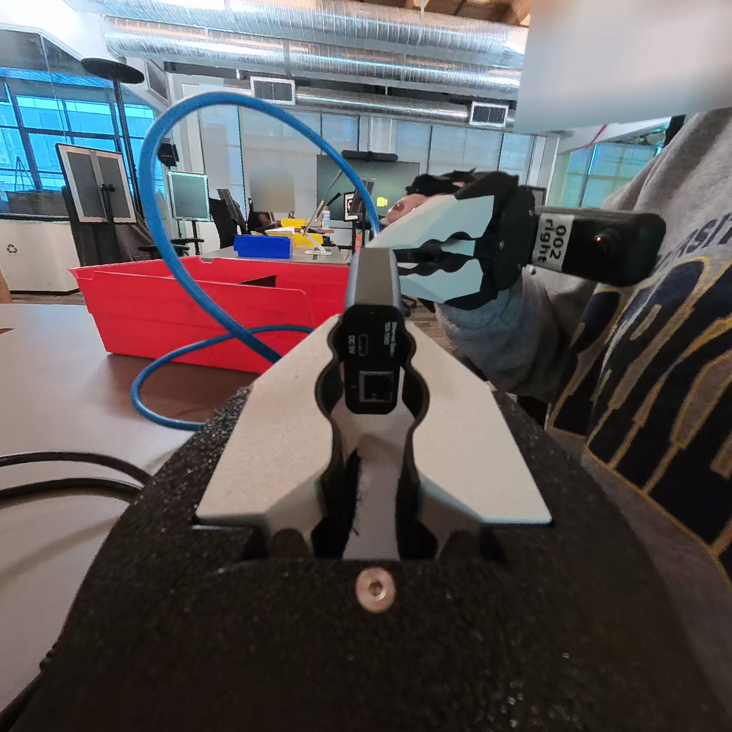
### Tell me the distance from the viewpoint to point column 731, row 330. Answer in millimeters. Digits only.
187

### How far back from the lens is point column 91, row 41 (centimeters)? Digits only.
373.4

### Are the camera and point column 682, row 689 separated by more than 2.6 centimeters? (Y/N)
Y

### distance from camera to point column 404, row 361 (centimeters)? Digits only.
12.5

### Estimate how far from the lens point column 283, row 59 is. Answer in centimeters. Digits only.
418.4

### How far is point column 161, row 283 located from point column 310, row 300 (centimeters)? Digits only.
22.8

